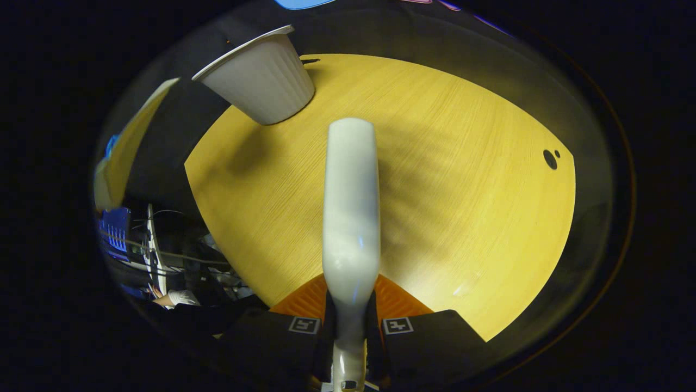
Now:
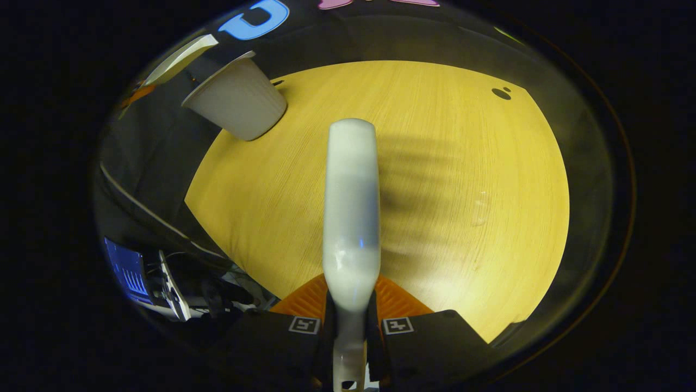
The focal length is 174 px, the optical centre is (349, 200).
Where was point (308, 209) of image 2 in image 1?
hidden
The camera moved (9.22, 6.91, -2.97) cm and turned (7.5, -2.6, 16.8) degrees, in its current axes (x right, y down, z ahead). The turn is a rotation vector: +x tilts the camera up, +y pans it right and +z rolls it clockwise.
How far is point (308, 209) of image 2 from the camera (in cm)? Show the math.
Same point in image 1: hidden, so can't triangulate
Depth by eye ≈ 27.6 cm
